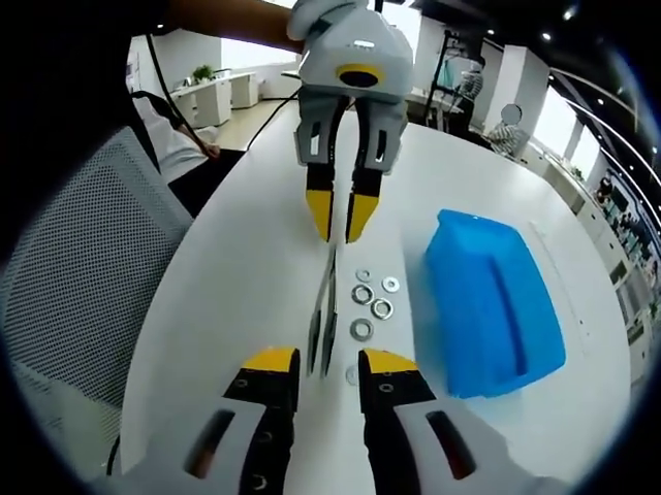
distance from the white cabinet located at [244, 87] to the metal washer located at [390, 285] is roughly 4236 millimetres
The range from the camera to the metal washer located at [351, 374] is 138 millimetres.
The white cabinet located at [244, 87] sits 2798 millimetres from the camera.
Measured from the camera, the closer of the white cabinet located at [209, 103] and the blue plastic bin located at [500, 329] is the blue plastic bin.
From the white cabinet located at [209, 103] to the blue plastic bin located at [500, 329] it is 3578 millimetres.
